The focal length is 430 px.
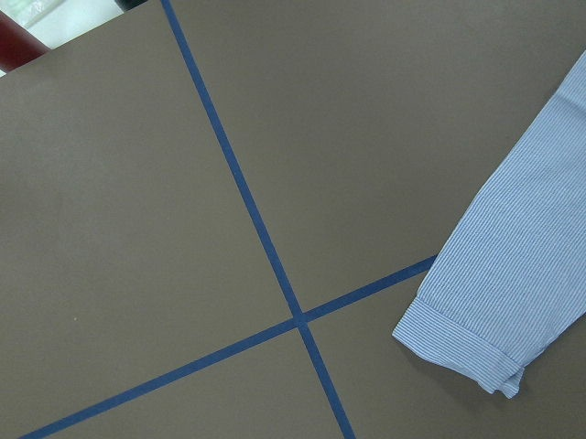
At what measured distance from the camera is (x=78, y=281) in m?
0.455

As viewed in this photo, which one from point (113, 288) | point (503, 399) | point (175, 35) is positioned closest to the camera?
point (503, 399)

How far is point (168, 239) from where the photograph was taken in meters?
0.448

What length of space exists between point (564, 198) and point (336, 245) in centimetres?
21.7

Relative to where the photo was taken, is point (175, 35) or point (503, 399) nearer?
point (503, 399)

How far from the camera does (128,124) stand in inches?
18.66

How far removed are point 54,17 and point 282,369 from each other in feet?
1.923

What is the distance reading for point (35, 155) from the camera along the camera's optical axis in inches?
19.09

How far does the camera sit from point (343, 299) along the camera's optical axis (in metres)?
0.415

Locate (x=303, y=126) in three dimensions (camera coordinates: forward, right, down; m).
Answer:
(0.446, 0.010, -0.100)

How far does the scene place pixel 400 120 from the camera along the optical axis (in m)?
0.433

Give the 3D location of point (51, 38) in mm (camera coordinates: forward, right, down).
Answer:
(607, -346, -263)

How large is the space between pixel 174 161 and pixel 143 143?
4.3 centimetres

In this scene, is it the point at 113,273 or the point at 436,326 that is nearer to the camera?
the point at 436,326

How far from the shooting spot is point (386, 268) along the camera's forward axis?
413 millimetres

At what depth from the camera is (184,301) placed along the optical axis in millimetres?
436

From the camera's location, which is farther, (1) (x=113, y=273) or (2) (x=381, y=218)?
(1) (x=113, y=273)

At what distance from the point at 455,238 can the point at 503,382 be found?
0.434 ft

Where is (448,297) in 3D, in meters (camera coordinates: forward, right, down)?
(0.396, 0.144, 0.070)

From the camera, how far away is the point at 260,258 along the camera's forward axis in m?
0.432

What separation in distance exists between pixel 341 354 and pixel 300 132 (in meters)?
0.228

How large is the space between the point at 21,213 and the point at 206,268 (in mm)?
227

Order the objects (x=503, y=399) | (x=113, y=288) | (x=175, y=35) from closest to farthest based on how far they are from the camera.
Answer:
(x=503, y=399) < (x=113, y=288) < (x=175, y=35)
